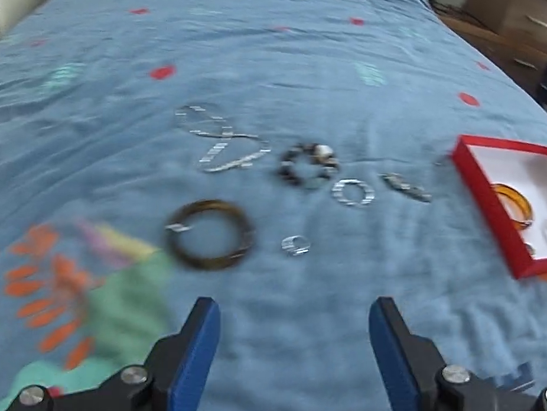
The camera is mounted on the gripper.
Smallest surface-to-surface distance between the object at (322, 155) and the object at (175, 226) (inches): 2.7 in
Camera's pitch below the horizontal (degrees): 48°
